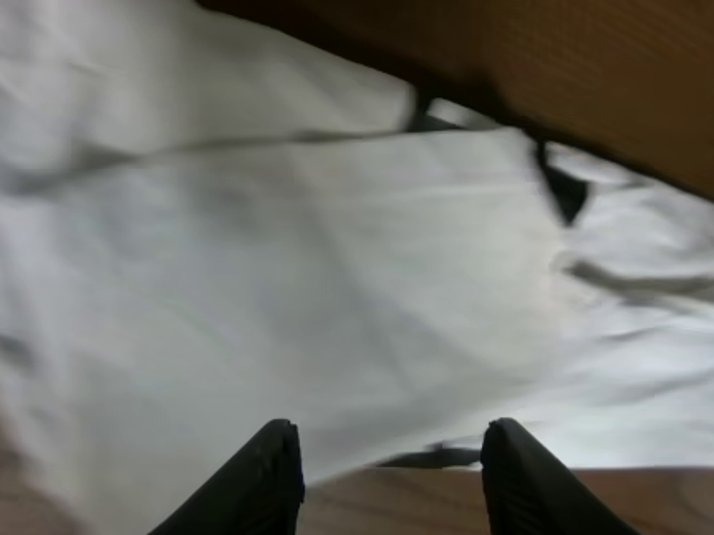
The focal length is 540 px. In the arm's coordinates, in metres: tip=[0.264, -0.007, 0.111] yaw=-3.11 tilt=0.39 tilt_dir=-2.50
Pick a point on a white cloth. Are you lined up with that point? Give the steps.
White cloth: at (221, 260)
Spot straight below the gripper: (290, 270)
Error right in the picture ~ -0.026 m
Error up in the picture ~ 0.006 m
Picture right, in the arm's axes = (cos(yaw), sin(yaw)) = (cos(-3.11), sin(-3.11)) = (-1.000, -0.032)
Picture up, in the arm's axes = (-sin(yaw), cos(yaw)) = (0.032, -1.000)
Move = error right * picture right + error up * picture up = -0.026 * (-1.000, -0.032) + 0.006 * (0.032, -1.000) = (0.026, -0.005) m
Goal = tip + move = (0.264, -0.007) + (0.026, -0.005) = (0.290, -0.012) m
Length of the move = sqrt(0.026**2 + (-0.005)**2) = 0.026 m
Lined up (within 0.02 m)? 0.026 >= 0.02, so no
